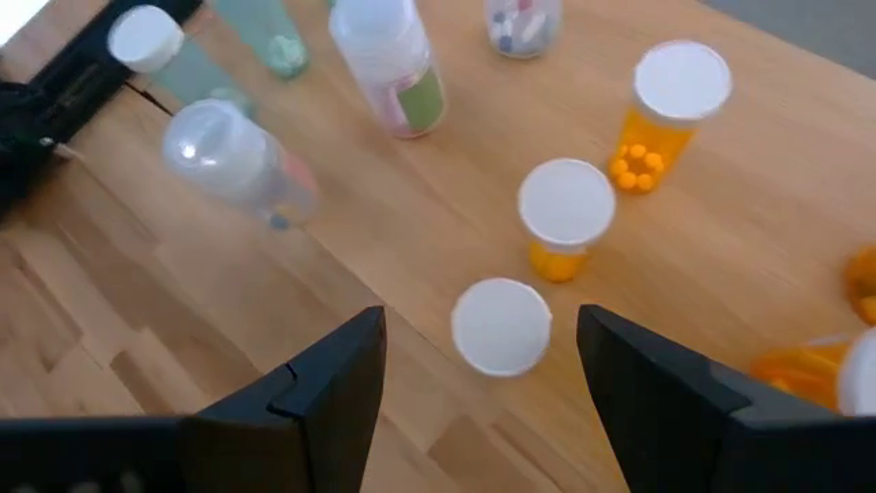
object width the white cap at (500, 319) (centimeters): 2.5
